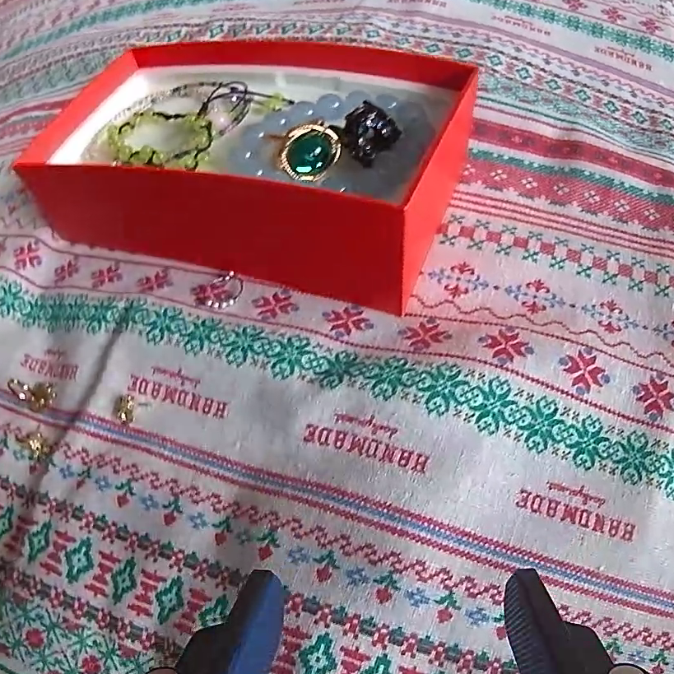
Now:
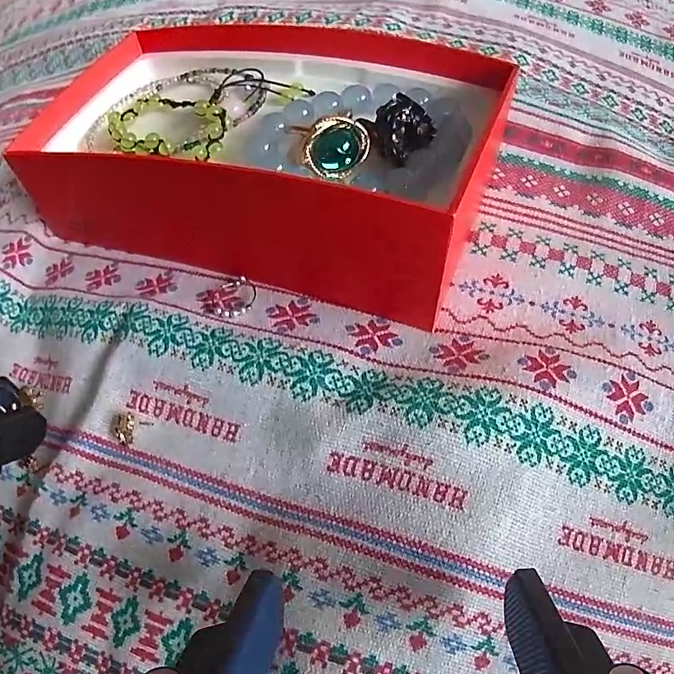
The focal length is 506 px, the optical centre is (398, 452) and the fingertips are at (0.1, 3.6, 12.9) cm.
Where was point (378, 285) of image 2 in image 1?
[349, 275]
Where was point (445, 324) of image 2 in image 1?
[414, 309]
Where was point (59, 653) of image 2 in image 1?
[63, 609]
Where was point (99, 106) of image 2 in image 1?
[99, 120]
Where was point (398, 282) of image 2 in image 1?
[365, 273]
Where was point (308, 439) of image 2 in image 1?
[286, 413]
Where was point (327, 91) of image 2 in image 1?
[303, 101]
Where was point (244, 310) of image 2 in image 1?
[232, 301]
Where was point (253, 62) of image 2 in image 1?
[238, 75]
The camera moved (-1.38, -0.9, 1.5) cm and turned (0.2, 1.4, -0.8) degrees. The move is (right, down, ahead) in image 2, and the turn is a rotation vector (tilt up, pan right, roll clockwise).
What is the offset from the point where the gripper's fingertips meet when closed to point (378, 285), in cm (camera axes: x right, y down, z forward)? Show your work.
Same point in image 1: (349, 275)
Lens distortion: small
Without the rotation = (349, 275) rotated by (-0.2, -1.4, 0.8) degrees = (339, 276)
Parallax in x = 339 − 378 = -39 px
Pixels from centre = 339 − 398 = -59 px
Depth = (focal length × move right − pixels from centre × move ahead) ÷ parallax = (506 × (-1.38) − (-59) × 1.5) ÷ (-39) = (-698.28 − (-88.5)) ÷ (-39) = -609.78 ÷ (-39) = 15.6 cm
Right of the camera ≈ -0.6 cm
Down from the camera ≈ -5.4 cm
From the fingertips = (right, down, depth) − fingertips = (-0.6, -5.4, 15.6) − (0.1, 3.6, 12.9) = (-0.7, -9.0, 2.7) cm
Would closing now pinch that exact spot? no
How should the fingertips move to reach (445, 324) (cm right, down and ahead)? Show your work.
Same point in image 1: (414, 309)
Lens distortion: small
Without the rotation = (414, 309) rotated by (-0.2, -1.4, 0.8) degrees = (404, 311)
Parallax in x = 404 − 445 = -41 px
Pixels from centre = 404 − 398 = 6 px
Depth = (focal length × move right − pixels from centre × move ahead) ÷ parallax = (506 × (-1.38) − 6 × 1.5) ÷ (-41) = (-698.28 − 9) ÷ (-41) = -707.28 ÷ (-41) = 17.3 cm
Right of the camera ≈ 1.7 cm
Down from the camera ≈ -4.5 cm
From the fingertips = (right, down, depth) − fingertips = (1.7, -4.5, 17.3) − (0.1, 3.6, 12.9) = (1.6, -8.1, 4.4) cm
Would closing now pinch that exact spot? no
